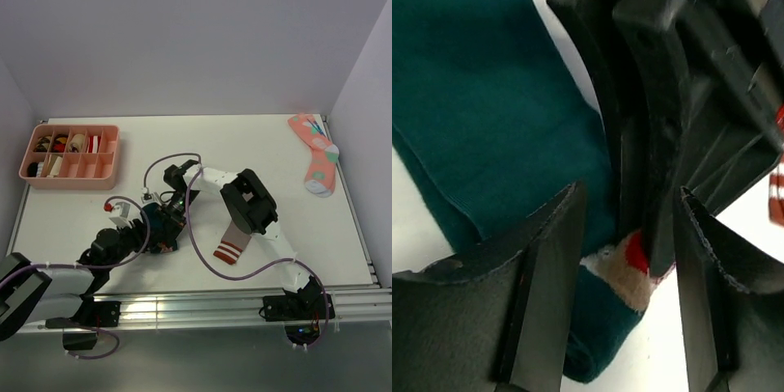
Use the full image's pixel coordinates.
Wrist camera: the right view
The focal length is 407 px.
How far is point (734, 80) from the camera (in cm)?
13.2
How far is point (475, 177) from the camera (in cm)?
16.2
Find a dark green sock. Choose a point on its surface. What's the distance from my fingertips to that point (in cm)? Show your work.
Where the fingertips would meet: pixel (628, 193), depth: about 14.9 cm
Dark green sock: pixel (450, 80), depth: about 16.3 cm
Forward = object depth - fingertip depth = 16.3 - 14.9 = 1.4 cm
Right of the fingertips: about -7.3 cm
Down from the fingertips: about -4.4 cm
Total distance = sqrt(forward^2 + right^2 + down^2) = sqrt(1.4^2 + (-7.3)^2 + (-4.4)^2) = 8.6 cm
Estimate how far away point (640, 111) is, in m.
0.16
